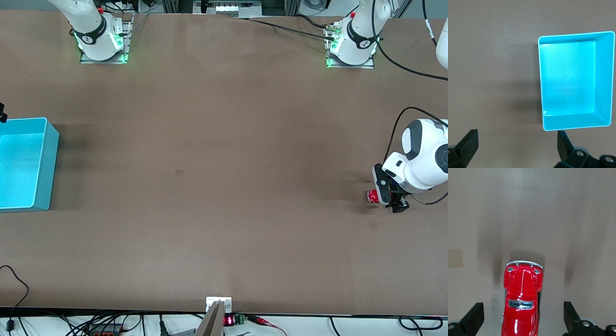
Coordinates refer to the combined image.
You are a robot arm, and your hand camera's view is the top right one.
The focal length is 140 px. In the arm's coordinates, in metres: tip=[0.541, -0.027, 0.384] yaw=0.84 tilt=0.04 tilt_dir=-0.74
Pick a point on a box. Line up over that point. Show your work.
Box: pixel (605, 80)
Spot straight below the gripper: (524, 84)
Offset right in the image: about 0.291 m
Offset up in the image: about 0.019 m
Image right, in the arm's axes = (cos(yaw), sin(yaw)) = (cos(0.84), sin(0.84)) = (0.667, 0.745)
Image up, in the arm's axes = (-sin(yaw), cos(yaw)) = (-0.745, 0.667)
Move = offset right * image right + offset up * image up = 0.291 * (0.667, 0.745) + 0.019 * (-0.745, 0.667) = (0.180, 0.229) m
Target = tip + move = (0.541, -0.027) + (0.180, 0.229) = (0.721, 0.202) m
Length of the move = sqrt(0.180^2 + 0.229^2) = 0.291 m
Already lined up (within 0.02 m)? 0.291 >= 0.02, so no
